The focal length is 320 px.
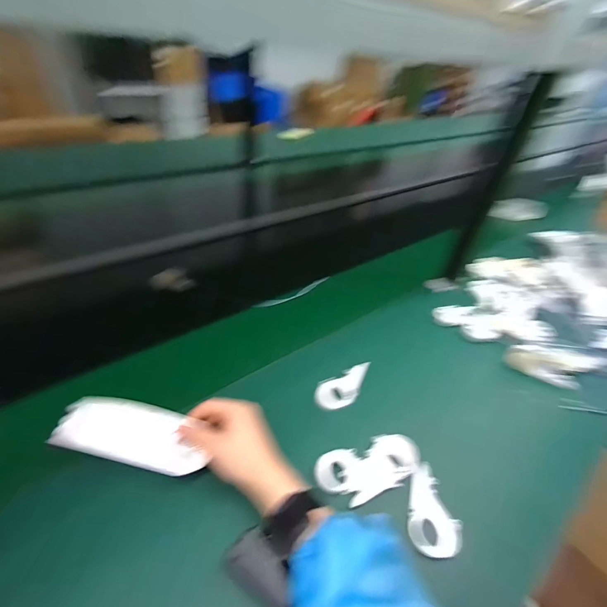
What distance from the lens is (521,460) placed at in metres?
0.495

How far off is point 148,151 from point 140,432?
1646mm

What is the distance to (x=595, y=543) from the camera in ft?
2.417

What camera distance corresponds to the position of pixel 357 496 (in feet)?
1.214

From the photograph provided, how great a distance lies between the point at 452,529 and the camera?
0.357 metres

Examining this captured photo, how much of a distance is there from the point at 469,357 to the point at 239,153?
3.806ft

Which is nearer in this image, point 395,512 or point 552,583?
point 395,512

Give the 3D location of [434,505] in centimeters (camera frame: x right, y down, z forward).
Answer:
(15.5, 23.8, 37.7)

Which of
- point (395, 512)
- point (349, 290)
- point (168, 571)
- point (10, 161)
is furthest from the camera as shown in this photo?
point (10, 161)

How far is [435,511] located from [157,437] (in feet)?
1.099

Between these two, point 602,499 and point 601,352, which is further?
point 602,499

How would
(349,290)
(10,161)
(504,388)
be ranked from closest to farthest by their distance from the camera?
1. (504,388)
2. (349,290)
3. (10,161)

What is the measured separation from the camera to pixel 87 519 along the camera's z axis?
1.364 ft

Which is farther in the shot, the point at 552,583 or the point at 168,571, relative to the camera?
the point at 552,583

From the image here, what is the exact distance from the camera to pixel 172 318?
41.79 inches

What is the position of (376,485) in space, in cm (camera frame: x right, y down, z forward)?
(8.7, 21.6, 38.1)

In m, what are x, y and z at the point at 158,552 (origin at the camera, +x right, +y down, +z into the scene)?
(-0.193, 0.331, 0.426)

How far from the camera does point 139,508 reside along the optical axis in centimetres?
44.5

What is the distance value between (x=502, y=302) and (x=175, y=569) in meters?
0.735

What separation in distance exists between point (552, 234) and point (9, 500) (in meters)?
1.258

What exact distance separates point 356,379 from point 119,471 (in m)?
0.368

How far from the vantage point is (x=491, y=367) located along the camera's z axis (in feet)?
1.866

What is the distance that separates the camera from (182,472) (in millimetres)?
353
